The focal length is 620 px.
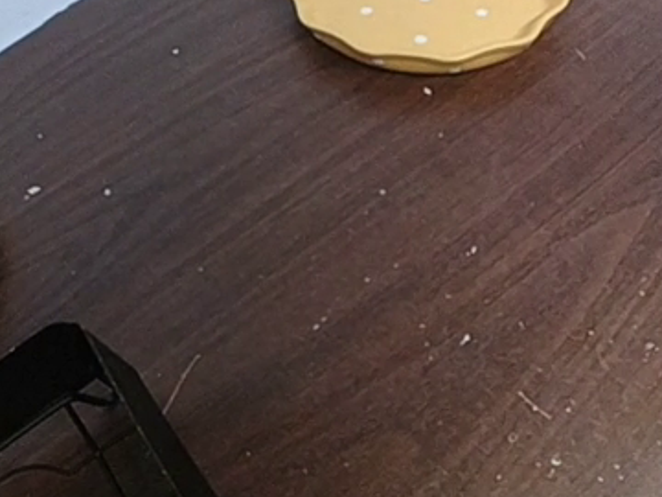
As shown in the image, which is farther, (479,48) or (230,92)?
(230,92)

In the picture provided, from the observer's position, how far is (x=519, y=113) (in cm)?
34.4

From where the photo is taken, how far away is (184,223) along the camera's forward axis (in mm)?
329

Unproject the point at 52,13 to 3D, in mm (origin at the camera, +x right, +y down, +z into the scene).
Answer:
(-235, -195, 458)

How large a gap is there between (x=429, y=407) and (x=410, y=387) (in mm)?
12

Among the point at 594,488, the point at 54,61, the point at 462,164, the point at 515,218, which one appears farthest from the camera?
the point at 54,61

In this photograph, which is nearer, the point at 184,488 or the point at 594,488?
the point at 184,488

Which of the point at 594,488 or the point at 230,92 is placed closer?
the point at 594,488

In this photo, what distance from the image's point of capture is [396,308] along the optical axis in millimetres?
290

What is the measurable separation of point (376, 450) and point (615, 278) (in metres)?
0.142

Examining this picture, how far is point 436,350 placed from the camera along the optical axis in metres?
0.277

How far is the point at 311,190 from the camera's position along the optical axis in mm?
331

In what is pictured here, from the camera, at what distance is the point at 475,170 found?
326 millimetres

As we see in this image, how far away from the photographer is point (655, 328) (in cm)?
26.7

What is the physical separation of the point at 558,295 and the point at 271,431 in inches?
5.82

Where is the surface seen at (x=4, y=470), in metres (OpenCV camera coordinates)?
(-0.152, 0.105, 0.250)

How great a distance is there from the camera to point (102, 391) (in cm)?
26.6

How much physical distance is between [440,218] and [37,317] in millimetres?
221

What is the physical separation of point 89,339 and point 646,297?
0.250 meters

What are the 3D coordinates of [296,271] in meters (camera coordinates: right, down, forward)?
(-0.017, 0.011, 0.306)

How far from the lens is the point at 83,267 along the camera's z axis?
12.66 inches

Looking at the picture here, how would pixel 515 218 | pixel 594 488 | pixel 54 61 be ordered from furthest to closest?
1. pixel 54 61
2. pixel 515 218
3. pixel 594 488

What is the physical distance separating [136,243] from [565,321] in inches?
8.83
